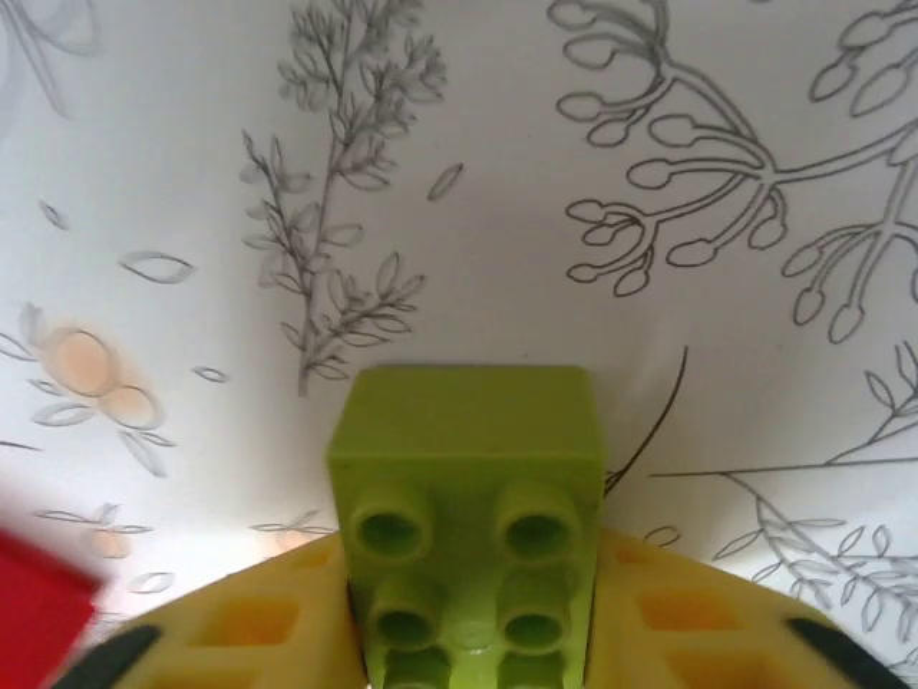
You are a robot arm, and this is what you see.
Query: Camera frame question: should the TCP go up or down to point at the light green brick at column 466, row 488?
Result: The gripper should go up.
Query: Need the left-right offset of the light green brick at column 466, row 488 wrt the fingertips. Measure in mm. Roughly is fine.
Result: About 1 millimetre left, I think.
